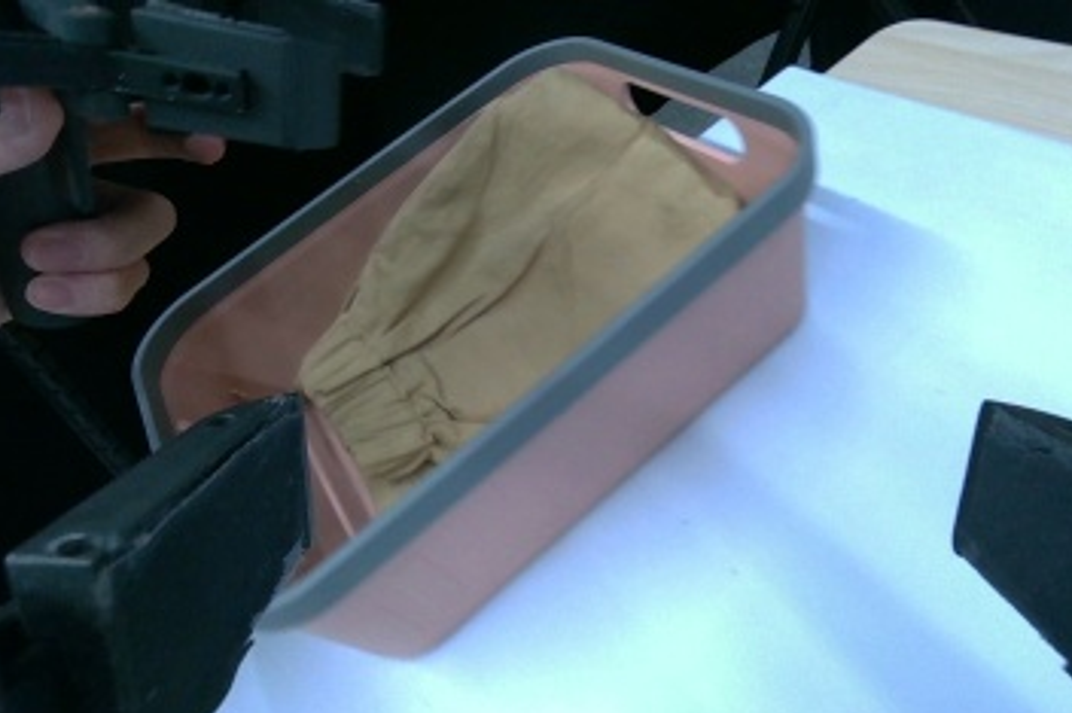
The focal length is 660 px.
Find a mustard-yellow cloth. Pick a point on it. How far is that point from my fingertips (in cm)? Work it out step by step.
Where the fingertips would meet: pixel (617, 404), depth: about 11.2 cm
Mustard-yellow cloth: pixel (567, 202), depth: about 33.5 cm
Ahead = object depth - fingertip depth = 33.5 - 11.2 = 22.3 cm
Right of the fingertips: about -0.8 cm
Down from the fingertips: about -8.9 cm
Total distance = sqrt(ahead^2 + right^2 + down^2) = sqrt(22.3^2 + (-0.8)^2 + (-8.9)^2) = 24.0 cm
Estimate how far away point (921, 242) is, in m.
0.302
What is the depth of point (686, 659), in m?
0.231
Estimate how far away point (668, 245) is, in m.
0.300
